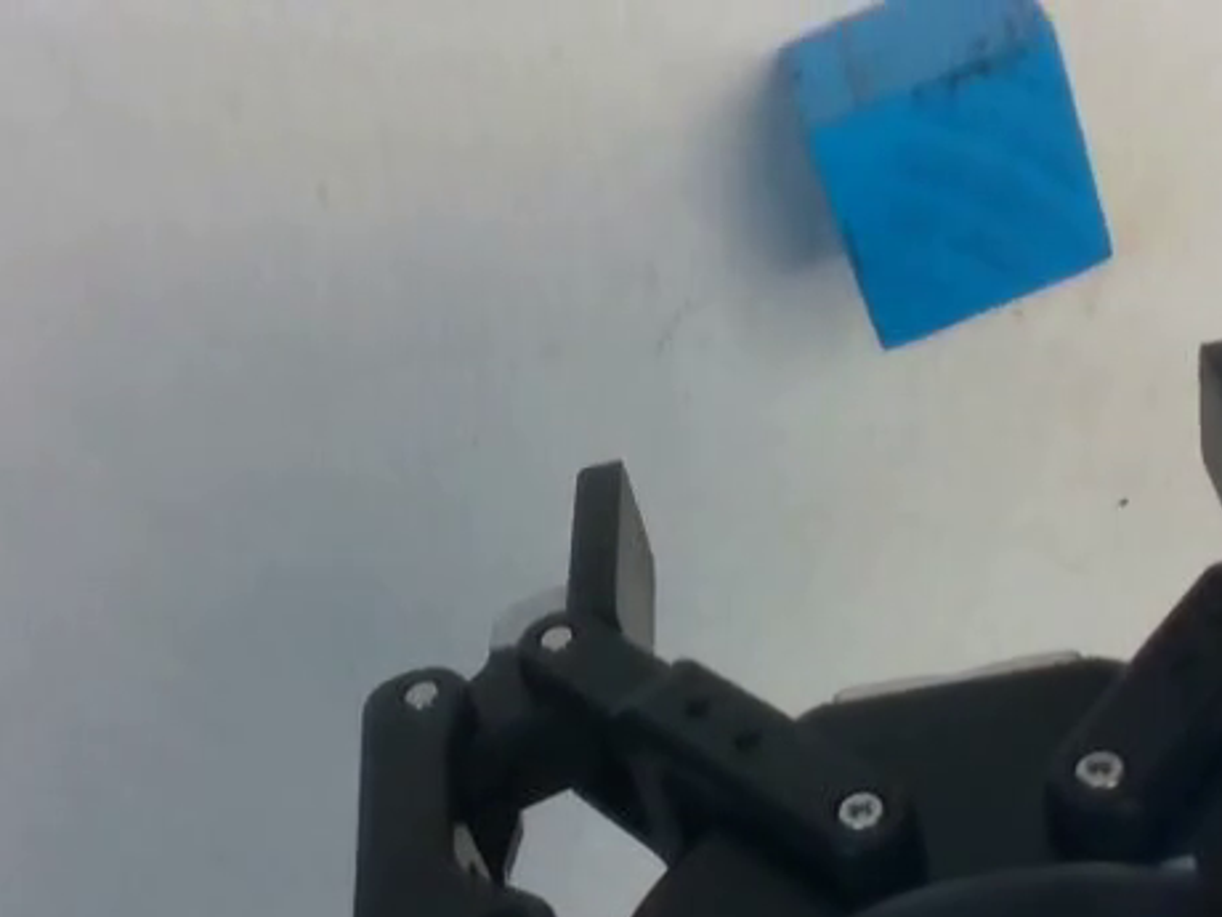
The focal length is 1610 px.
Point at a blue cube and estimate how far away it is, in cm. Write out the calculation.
Location: (936, 104)
Edges: (829, 197), (1073, 107)
Size in pixels = √((1073 − 829)² + (197 − 107)²) = 260 px
True size ≈ 4.7 cm
Distance = focal length × true size ÷ size in pixels = 1610 × 4.7 ÷ 260 = 29.1 cm
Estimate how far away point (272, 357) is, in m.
0.379
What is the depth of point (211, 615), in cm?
42.3
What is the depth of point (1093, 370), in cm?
39.1
